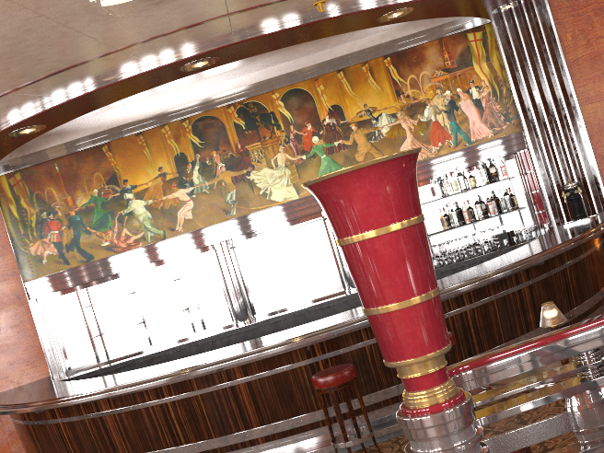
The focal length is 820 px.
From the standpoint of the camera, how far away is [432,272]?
248cm

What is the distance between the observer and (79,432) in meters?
7.61

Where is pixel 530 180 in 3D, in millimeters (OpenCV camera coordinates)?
(2695, -547, 9598)

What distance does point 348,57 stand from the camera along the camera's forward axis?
9609 mm

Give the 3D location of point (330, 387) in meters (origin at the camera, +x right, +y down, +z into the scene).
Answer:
(0.21, 1.22, 6.21)

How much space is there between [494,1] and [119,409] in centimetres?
547

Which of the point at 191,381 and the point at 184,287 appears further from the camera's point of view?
the point at 184,287

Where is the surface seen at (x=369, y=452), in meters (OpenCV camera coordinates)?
(0.54, 1.82, 6.56)

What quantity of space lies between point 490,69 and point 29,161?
18.4ft

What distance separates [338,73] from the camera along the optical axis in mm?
9696

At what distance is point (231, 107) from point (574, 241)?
4.32 m

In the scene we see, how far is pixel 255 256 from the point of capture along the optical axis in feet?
32.8

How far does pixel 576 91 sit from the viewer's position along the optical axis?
9.25 meters

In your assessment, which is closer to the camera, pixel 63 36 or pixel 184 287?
pixel 63 36

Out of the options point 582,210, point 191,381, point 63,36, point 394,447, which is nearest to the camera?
point 63,36

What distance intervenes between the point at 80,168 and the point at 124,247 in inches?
43.2

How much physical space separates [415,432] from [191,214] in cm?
760

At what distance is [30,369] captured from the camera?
9.84 m

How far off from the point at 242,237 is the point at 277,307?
3.17ft

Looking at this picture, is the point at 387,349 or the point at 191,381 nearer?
the point at 387,349

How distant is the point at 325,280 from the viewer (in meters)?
9.95

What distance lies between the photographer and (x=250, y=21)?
6619 millimetres

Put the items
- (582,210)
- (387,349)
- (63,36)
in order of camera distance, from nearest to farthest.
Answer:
(387,349)
(63,36)
(582,210)
